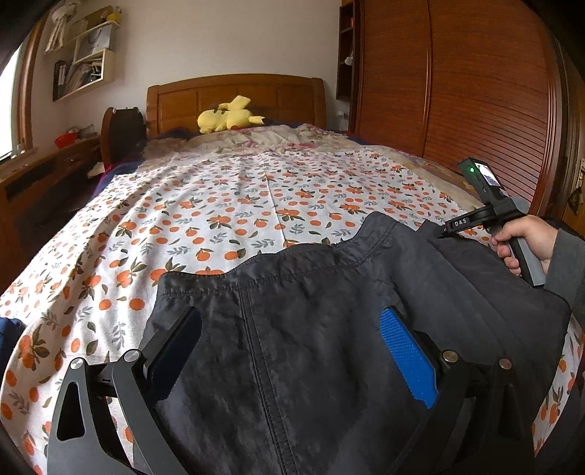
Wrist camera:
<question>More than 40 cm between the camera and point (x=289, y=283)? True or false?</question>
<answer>false</answer>
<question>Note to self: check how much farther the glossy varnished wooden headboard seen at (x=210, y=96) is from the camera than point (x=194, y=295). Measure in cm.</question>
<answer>roughly 116.5 cm</answer>
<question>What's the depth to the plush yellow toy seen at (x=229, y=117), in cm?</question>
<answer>roughly 135.8 cm</answer>
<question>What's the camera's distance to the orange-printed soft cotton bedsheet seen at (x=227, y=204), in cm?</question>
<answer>roughly 48.4 cm</answer>
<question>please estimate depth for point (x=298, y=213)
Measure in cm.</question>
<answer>roughly 44.9 cm</answer>
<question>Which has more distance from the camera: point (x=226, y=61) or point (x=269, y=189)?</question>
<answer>point (x=226, y=61)</answer>
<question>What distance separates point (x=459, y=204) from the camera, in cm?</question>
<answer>roughly 50.7 cm</answer>
